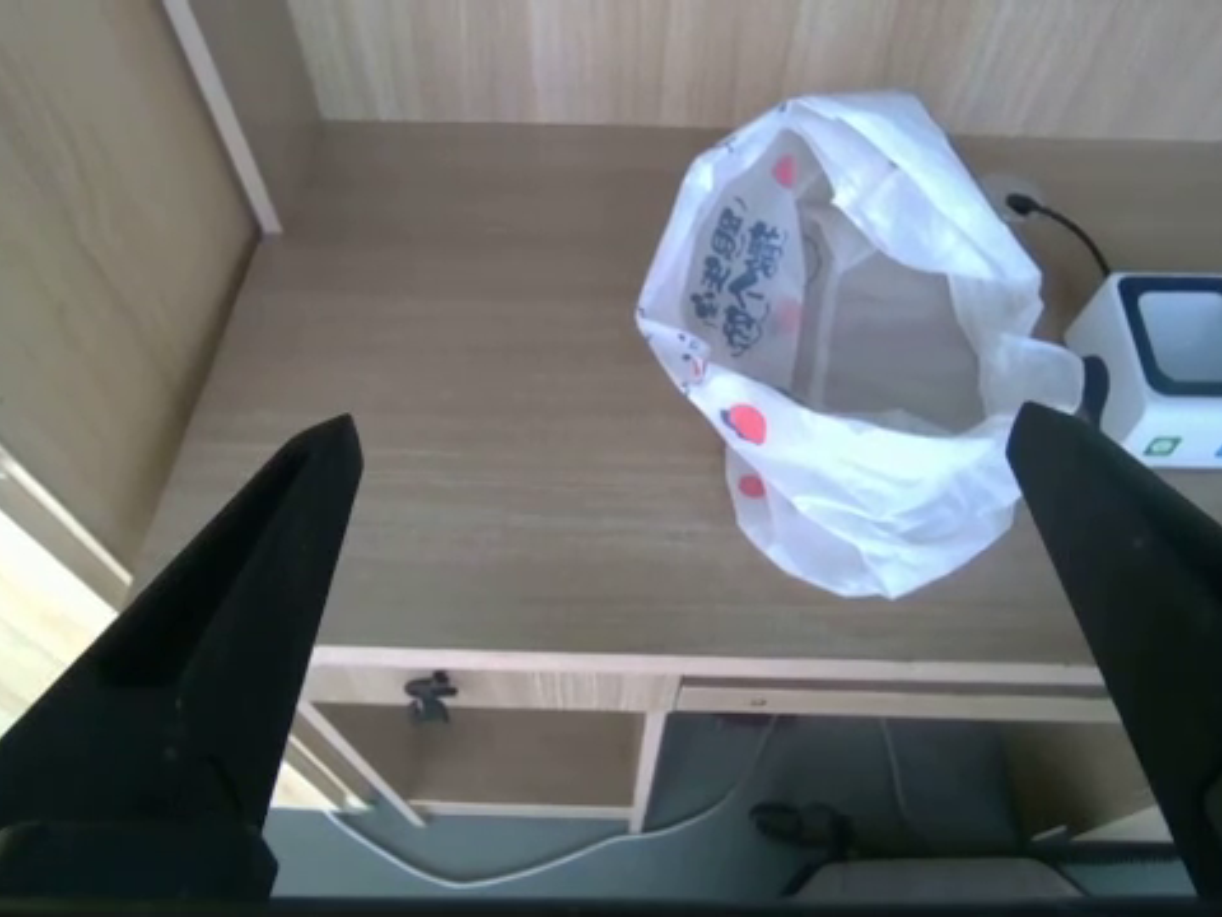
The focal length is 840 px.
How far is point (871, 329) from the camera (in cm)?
57.4
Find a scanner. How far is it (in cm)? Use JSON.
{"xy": [1187, 370], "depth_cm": 49.7}
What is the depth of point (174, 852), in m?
0.072
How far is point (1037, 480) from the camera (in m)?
0.119
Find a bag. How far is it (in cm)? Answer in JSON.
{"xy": [859, 383], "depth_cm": 55.2}
